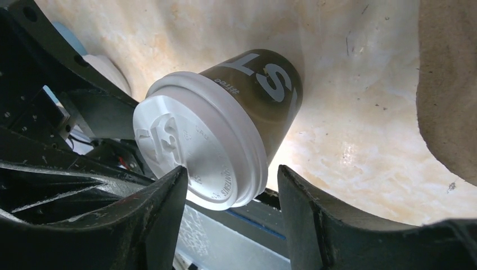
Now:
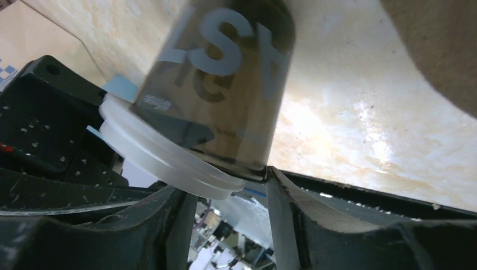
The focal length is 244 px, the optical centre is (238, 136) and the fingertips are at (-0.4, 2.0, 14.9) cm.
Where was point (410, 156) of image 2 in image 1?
[338, 177]
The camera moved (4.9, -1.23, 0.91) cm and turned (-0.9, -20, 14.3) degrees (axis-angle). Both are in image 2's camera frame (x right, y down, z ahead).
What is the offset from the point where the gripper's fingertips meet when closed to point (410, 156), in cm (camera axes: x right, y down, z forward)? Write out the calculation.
Match in image 1: (338, 177)
Lens distortion: small
Without the rotation = (338, 177) rotated by (0.9, 20, -14.3) degrees = (468, 138)
Disparity in x = 468 − 410 = 58 px
Pixels from centre = 468 − 238 = 230 px
Depth = (focal length × move right − pixels from centre × move ahead) ÷ disparity = (244 × 4.9 − 230 × 0.91) ÷ 58 = (1195.6 − 209.3) ÷ 58 = 986.3 ÷ 58 = 17.0 cm
Right of the camera = (x − centre x) × depth ÷ focal length = (410 − 238) × 17.0 ÷ 244 = 12.0 cm
Down from the camera = (y − centre y) × depth ÷ focal length = (156 − 136) × 17.0 ÷ 244 = 1.4 cm
Offset = (right, down, depth) − fingertips = (12.0, 1.4, 17.0) − (-0.4, 2.0, 14.9) = (12.4, -0.6, 2.1) cm
Would closing now pinch that exact spot? no
